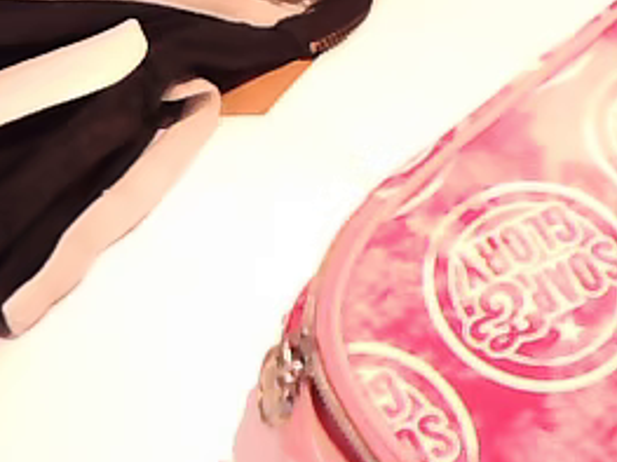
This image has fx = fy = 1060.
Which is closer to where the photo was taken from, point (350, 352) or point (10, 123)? point (350, 352)
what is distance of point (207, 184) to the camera 0.389 m
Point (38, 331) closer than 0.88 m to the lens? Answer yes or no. yes
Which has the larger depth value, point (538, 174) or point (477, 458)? point (538, 174)
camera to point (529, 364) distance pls 0.247 m
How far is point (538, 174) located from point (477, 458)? 0.081 m
